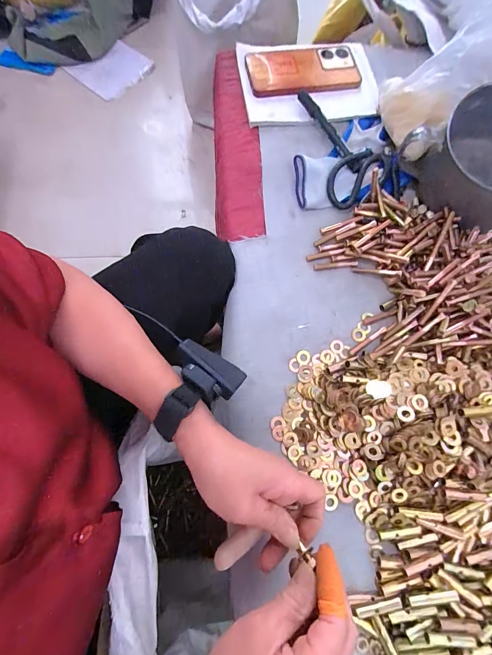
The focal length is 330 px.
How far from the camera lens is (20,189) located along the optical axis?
905 mm

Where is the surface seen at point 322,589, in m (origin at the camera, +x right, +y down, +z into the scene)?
(0.057, 0.198, 0.245)

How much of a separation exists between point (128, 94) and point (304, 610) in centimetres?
113.9

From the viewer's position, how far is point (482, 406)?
33.8cm

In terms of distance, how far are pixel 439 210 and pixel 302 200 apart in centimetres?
16.7

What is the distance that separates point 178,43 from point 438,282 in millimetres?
877

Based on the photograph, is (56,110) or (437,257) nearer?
(437,257)

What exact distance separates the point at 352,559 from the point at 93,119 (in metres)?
1.12

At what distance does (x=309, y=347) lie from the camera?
38.0 centimetres

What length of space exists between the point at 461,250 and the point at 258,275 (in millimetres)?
240

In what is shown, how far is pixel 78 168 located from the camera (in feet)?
3.02

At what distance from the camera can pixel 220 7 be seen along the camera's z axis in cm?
78.4

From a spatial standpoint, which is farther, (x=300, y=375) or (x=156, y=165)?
(x=156, y=165)

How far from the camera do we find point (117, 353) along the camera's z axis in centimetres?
30.3

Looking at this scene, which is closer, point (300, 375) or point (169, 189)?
point (300, 375)

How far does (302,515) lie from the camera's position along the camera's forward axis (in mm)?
289

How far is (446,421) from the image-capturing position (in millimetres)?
333

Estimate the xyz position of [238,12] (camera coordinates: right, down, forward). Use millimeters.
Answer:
(-14, -618, 638)

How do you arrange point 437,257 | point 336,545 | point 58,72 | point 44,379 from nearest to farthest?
point 44,379 < point 336,545 < point 437,257 < point 58,72

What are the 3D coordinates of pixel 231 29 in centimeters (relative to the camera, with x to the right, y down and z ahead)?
(-3.0, -60.5, 66.1)

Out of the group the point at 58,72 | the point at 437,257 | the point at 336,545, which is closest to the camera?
the point at 336,545

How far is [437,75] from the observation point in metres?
0.36

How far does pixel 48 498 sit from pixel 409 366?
0.35 metres
